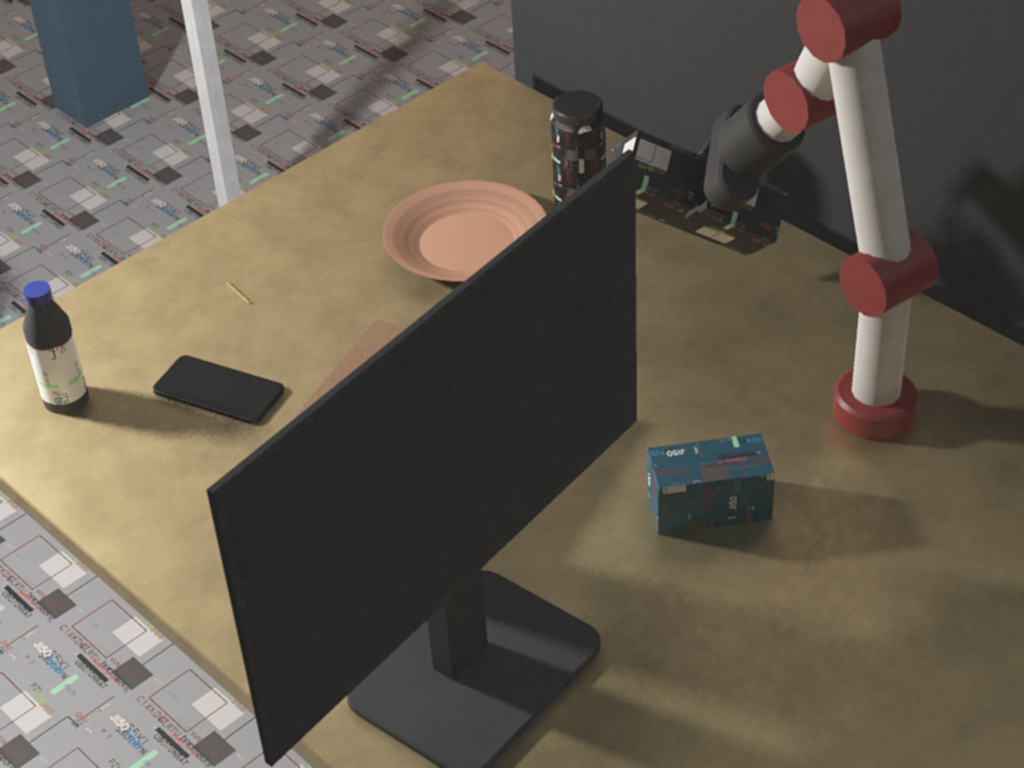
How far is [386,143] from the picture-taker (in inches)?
101.67

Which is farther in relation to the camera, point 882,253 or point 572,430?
point 882,253

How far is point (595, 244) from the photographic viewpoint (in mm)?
1737

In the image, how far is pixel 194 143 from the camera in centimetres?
420.0

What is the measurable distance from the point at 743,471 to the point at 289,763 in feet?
3.978

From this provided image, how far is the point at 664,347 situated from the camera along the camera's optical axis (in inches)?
88.25

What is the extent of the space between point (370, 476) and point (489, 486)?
19.4 cm

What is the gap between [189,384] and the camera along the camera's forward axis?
2220mm

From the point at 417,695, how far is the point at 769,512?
42.9 centimetres

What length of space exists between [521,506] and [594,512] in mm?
240

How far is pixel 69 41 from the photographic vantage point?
4119 mm

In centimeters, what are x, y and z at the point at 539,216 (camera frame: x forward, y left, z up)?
(240.8, -3.4, 21.0)

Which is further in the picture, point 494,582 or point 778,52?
point 778,52

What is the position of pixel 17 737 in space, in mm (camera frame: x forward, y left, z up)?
(2994, 771, -551)

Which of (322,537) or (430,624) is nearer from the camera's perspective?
(322,537)

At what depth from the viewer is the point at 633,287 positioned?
1829 millimetres

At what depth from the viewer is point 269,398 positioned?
219.5 cm
